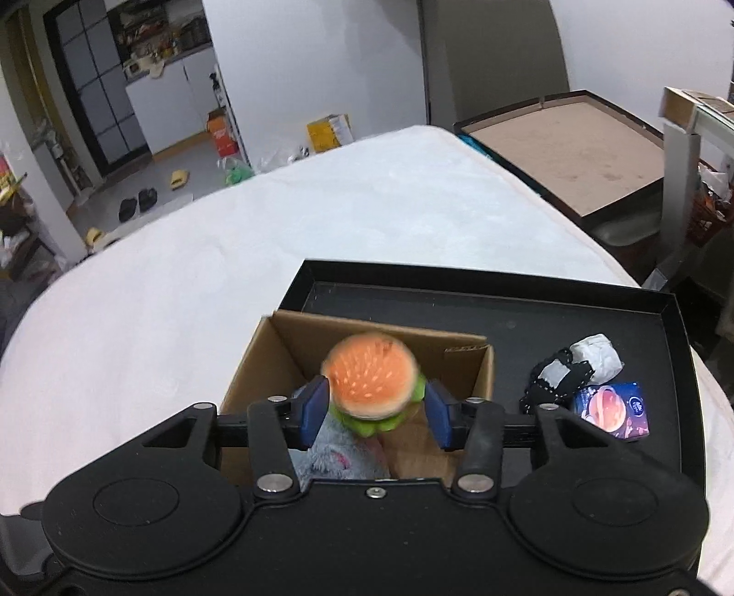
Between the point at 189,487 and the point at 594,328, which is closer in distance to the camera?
the point at 189,487

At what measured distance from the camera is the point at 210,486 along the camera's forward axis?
0.056 m

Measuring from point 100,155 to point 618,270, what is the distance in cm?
355.5

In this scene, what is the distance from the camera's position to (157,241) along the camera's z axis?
19.69 inches

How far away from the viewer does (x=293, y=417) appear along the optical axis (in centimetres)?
10.5

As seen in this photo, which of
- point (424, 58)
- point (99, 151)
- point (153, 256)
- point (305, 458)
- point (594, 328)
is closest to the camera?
point (305, 458)

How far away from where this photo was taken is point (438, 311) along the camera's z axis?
31.8 centimetres

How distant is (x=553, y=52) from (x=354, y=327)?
34.75 inches

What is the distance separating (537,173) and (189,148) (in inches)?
95.11

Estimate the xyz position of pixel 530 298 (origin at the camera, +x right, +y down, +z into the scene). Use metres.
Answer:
(0.151, -0.005, 0.305)

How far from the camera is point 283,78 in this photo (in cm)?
114.6

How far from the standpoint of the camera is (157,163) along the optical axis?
202.5 cm

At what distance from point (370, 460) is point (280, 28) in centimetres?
146.4

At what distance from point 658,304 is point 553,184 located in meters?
0.268

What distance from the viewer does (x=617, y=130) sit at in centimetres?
51.1

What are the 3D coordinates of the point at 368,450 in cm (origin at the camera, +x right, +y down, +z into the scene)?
(-0.3, 8.5, 18.5)

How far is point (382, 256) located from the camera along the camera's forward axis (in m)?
0.388

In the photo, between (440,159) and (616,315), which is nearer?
(616,315)

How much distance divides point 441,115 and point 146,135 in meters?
2.116

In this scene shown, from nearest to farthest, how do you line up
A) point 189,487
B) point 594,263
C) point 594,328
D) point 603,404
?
point 189,487
point 603,404
point 594,328
point 594,263

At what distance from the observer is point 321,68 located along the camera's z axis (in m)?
1.166

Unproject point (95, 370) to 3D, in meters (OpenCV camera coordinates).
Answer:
(-0.367, 0.089, 0.335)

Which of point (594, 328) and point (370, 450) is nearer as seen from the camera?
point (370, 450)
